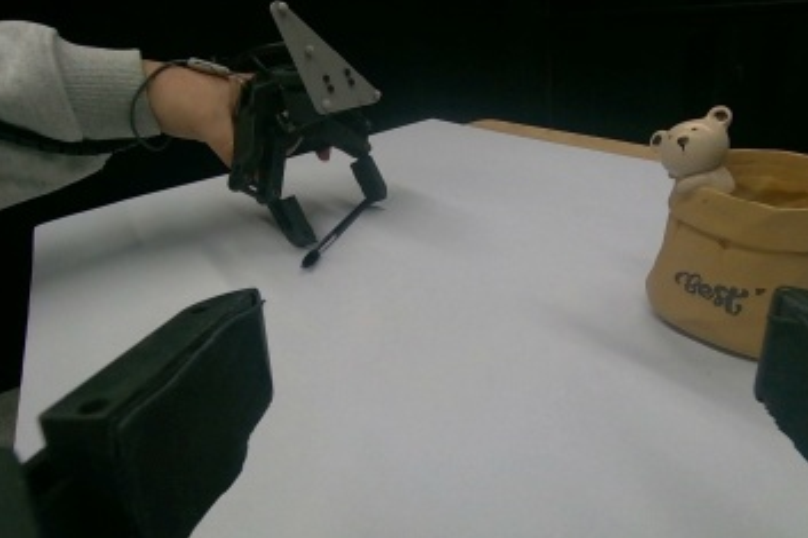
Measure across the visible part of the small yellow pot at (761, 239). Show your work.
True size: about 9.8 cm
Opposite edges: (725, 349), (790, 153)
Size in pixels = sqrt((790 - 725)^2 + (349 - 153)^2) = 206 px
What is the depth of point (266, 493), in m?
0.19
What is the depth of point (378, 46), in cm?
134.0
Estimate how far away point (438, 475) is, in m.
0.19
